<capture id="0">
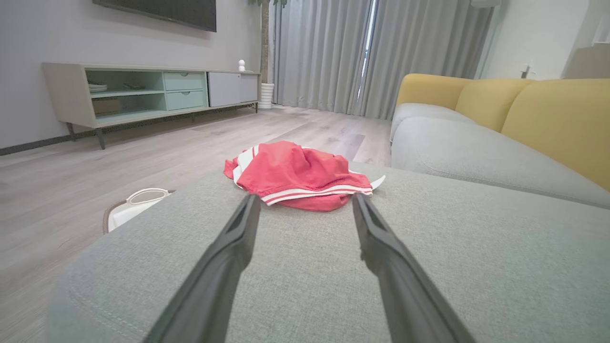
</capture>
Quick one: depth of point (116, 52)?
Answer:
1.67 meters
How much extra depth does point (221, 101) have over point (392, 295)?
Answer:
2.30 meters
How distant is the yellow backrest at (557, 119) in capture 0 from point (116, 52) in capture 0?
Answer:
2.70 meters
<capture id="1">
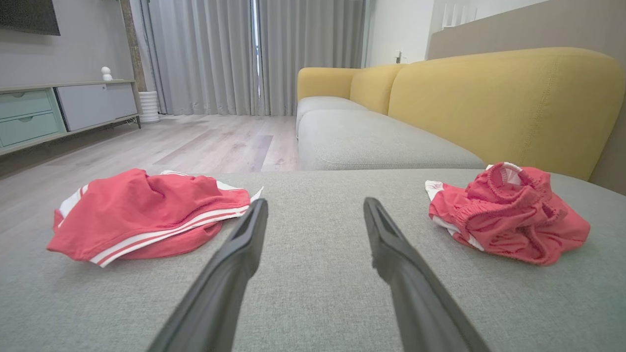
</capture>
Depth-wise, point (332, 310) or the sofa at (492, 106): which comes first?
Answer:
point (332, 310)
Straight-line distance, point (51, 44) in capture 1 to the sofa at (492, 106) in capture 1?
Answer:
3.09 meters
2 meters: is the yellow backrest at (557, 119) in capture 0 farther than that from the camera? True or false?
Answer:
false
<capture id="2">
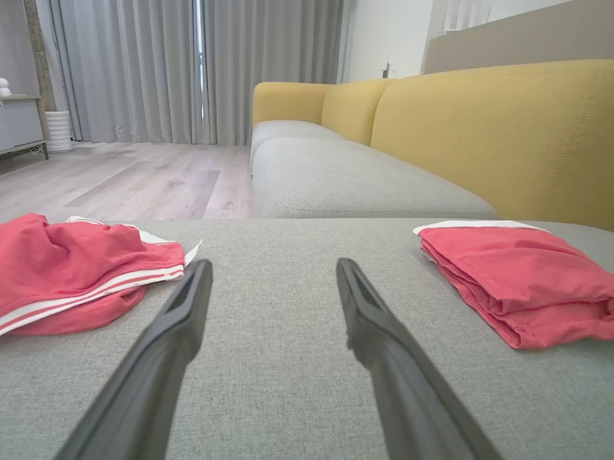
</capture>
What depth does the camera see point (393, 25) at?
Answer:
2.23 meters
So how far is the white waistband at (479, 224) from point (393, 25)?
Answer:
2.34 meters
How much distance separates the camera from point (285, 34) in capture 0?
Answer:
3.62 meters
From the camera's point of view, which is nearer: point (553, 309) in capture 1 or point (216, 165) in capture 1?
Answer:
point (553, 309) in capture 1
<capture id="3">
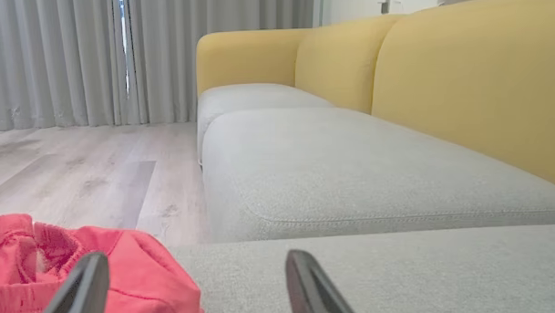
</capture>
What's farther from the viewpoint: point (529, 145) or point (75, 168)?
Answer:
point (75, 168)
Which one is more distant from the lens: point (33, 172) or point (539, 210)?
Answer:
point (33, 172)
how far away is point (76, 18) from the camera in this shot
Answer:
3.46 meters
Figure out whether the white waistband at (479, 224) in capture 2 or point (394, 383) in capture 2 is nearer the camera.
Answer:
point (394, 383) in capture 2
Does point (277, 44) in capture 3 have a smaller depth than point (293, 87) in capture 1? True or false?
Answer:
true
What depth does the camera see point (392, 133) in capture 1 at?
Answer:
0.93 meters
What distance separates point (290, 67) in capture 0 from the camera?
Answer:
3.78 meters
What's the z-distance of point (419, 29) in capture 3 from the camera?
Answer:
1.49 meters
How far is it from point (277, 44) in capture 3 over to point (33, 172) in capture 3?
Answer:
1.62 meters
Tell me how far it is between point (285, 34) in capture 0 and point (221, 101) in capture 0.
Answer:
2.02 meters
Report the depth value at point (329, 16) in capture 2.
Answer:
3.41 meters
